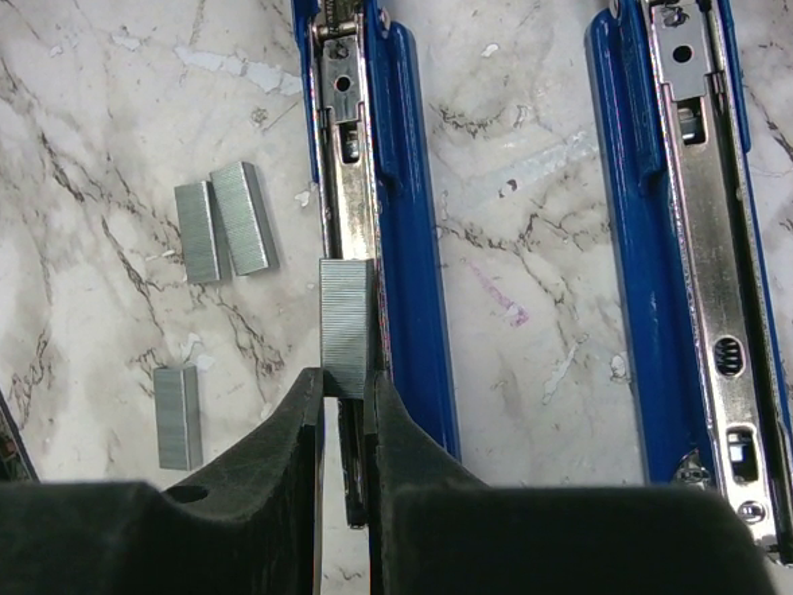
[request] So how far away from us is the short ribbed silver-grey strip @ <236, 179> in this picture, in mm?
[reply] 187 mm
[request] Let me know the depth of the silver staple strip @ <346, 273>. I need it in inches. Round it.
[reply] 6 in
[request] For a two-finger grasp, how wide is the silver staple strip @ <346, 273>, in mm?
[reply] 13 mm
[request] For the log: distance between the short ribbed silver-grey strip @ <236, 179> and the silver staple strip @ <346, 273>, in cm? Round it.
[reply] 6 cm
